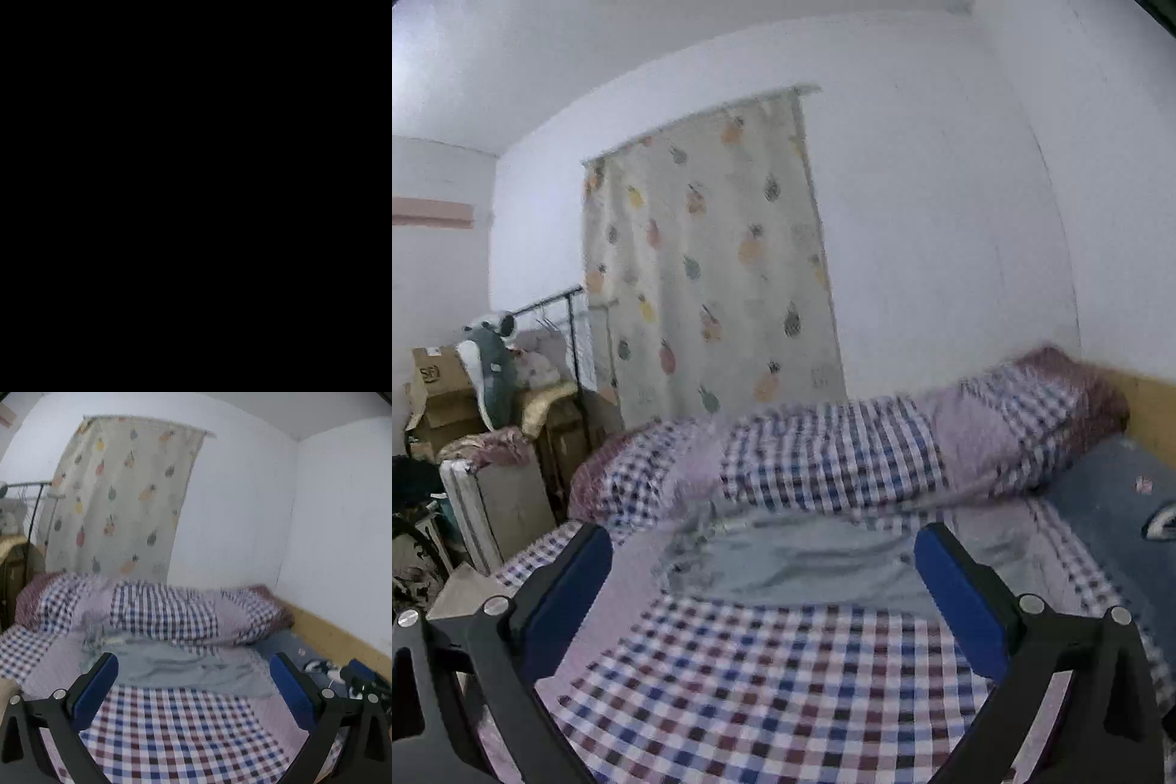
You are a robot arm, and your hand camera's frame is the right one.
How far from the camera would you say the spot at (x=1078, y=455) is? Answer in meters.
approximately 0.857 meters
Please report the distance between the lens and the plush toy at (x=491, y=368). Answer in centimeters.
approximately 134.4 centimeters
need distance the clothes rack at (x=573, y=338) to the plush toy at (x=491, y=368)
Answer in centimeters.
approximately 44.2 centimeters
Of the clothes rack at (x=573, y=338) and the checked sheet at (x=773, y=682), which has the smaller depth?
the checked sheet
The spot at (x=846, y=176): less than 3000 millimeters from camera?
yep
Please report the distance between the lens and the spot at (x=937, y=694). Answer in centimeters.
approximately 40.1 centimeters
